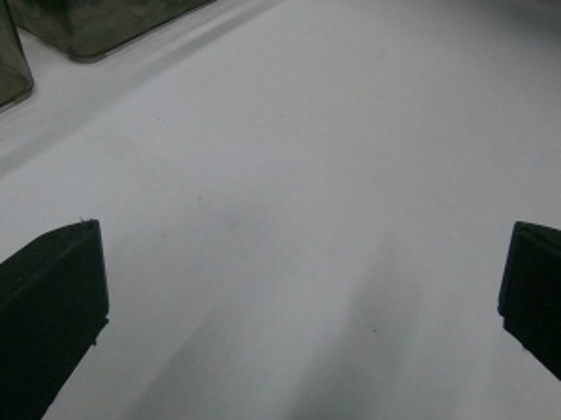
Input: What's the depth to pixel <530, 137>?
A. 6 in
B. 9 in
C. 13 in
D. 4 in
Output: B
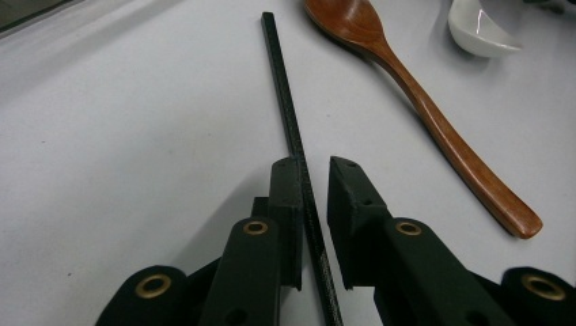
Input: What's the depth to pixel <368, 90>?
A. 6 in
B. 11 in
Output: A
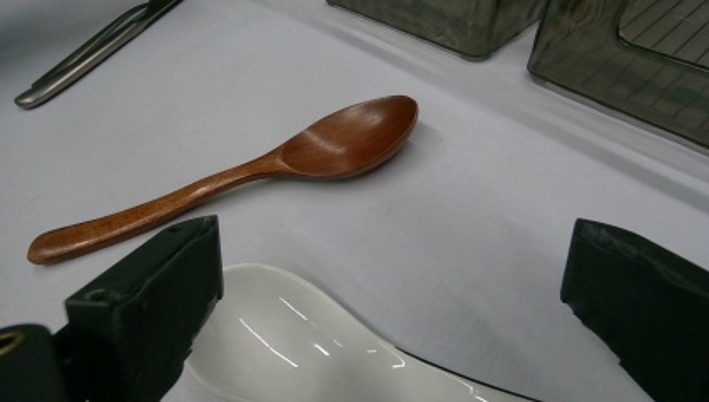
Input: What's the depth to pixel <418, 159>?
A. 4 in
B. 7 in
C. 12 in
D. 2 in
Output: B
